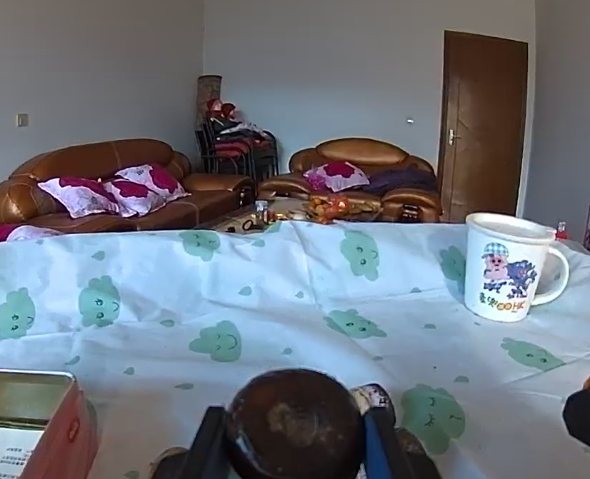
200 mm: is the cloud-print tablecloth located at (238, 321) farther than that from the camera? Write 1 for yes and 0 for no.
1
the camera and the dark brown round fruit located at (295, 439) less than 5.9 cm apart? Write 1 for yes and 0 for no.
0
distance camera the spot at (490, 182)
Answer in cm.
~421.4 cm
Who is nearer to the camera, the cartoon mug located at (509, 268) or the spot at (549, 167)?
The cartoon mug located at (509, 268)
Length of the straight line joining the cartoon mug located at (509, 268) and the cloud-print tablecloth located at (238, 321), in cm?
~26.7 cm
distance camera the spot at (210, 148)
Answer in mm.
~4284 mm
